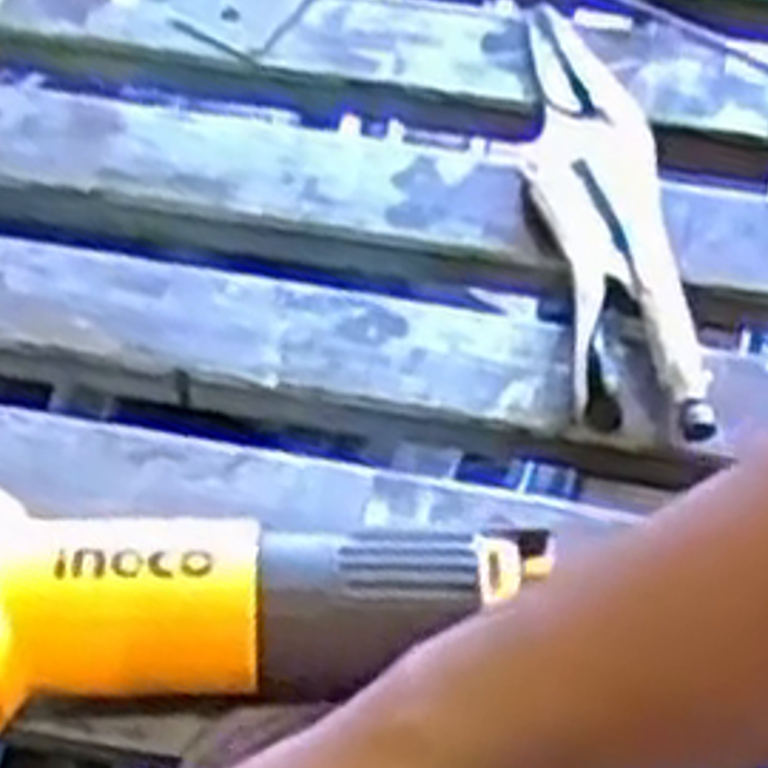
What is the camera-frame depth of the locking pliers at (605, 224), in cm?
75.1
